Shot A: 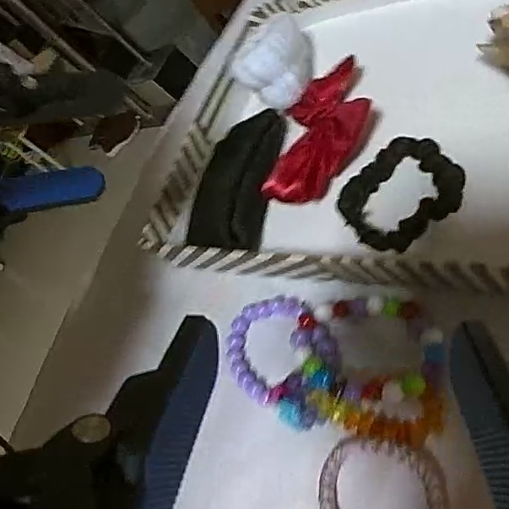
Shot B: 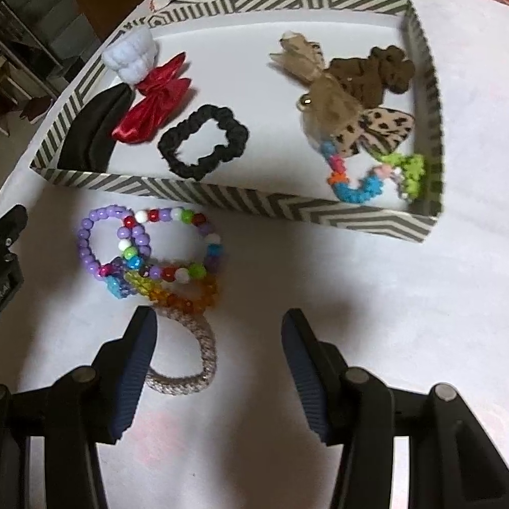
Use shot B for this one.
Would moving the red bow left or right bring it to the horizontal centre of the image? right
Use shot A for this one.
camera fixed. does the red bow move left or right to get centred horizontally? left
